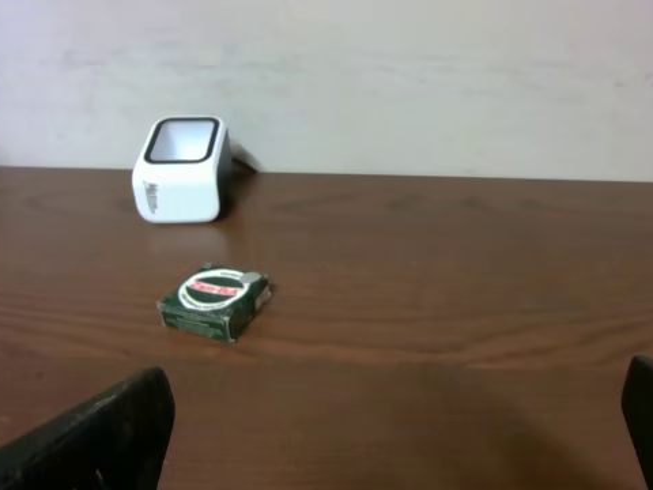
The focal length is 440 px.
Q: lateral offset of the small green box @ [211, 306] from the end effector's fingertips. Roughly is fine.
Left: 13 cm.
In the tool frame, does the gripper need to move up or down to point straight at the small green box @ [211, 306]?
Down.
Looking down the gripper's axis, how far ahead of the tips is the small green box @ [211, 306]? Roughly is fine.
Approximately 21 cm.
